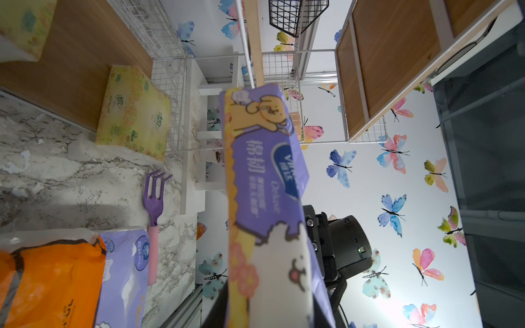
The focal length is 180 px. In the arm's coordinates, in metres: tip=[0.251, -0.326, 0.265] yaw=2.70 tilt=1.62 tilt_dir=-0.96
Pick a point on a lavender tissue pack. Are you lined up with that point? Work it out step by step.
Lavender tissue pack: pixel (264, 170)
Where the gripper would land, going straight down: left of the image
Gap right in the image ≈ -0.026 m, after correcting for the viewing angle (in raw pixels, the point is right of the landing spot)
Gap up in the image ≈ -0.051 m
Image right, in the arm's axes = (cos(yaw), sin(yaw)) = (cos(2.70), sin(2.70)) = (-0.904, 0.427)
Image up, in the arm's axes = (-sin(yaw), cos(yaw)) = (-0.427, -0.904)
Move = gap right × image right + gap up × image up = -0.026 × (-0.904, 0.427) + (-0.051) × (-0.427, -0.904) = (0.045, 0.035) m
Goal = tip + move = (0.251, -0.326) + (0.045, 0.035) = (0.296, -0.291) m
Distance to move = √(0.045² + 0.035²) = 0.057 m
Lined up (within 0.02 m)? 0.057 ≥ 0.02, so no
